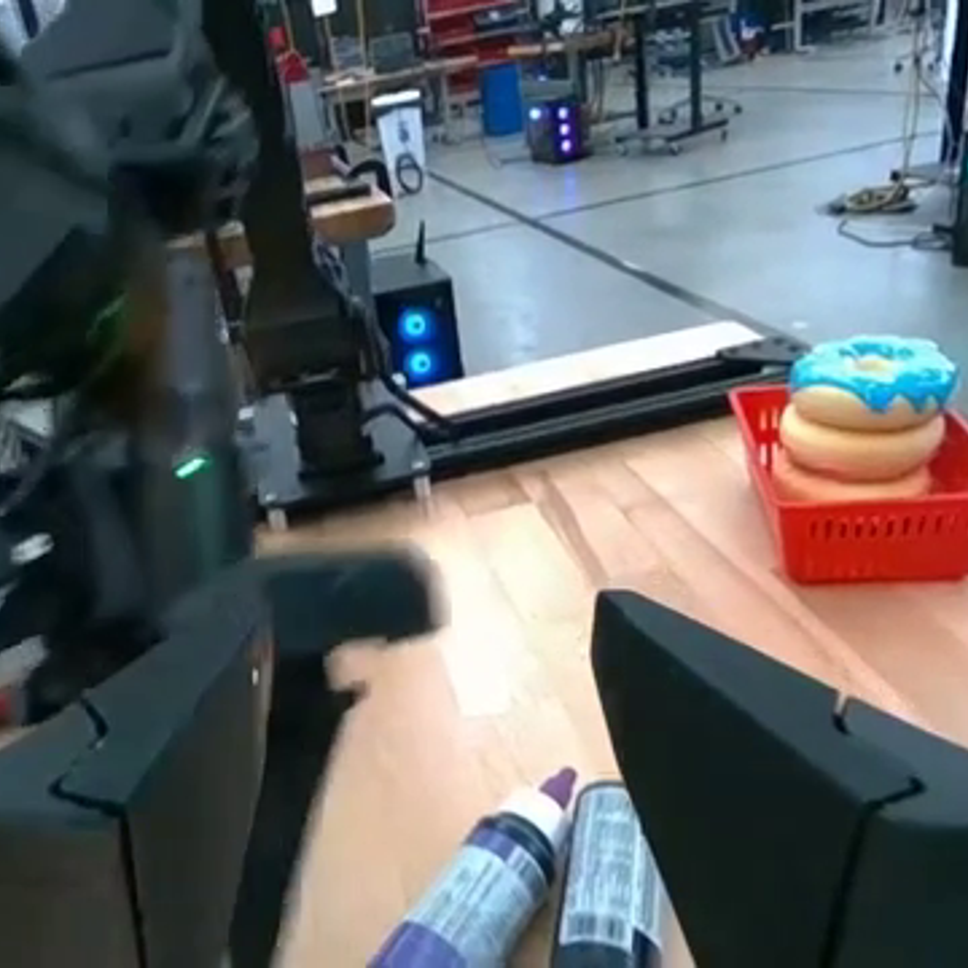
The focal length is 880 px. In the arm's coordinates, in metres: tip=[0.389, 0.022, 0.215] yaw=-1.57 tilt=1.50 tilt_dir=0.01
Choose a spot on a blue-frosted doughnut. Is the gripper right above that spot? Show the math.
Blue-frosted doughnut: at (869, 380)
Going straight down, the gripper lands: below the image
Error right in the image ≈ 0.235 m
Error up in the image ≈ 0.347 m
Image right, in the arm's axes = (cos(yaw), sin(yaw)) = (cos(-1.57), sin(-1.57)) = (0.001, -1.000)
Image up, in the arm's axes = (-sin(yaw), cos(yaw)) = (1.000, 0.001)
Move = error right × image right + error up × image up = 0.235 × (0.001, -1.000) + 0.347 × (1.000, 0.001) = (0.347, -0.235) m
New position = tip + move = (0.389, 0.022) + (0.347, -0.235) = (0.736, -0.213) m
Length of the move = √(0.347² + (-0.235)²) = 0.419 m
Lined up (within 0.02 m)? 0.419 ≥ 0.02, so no
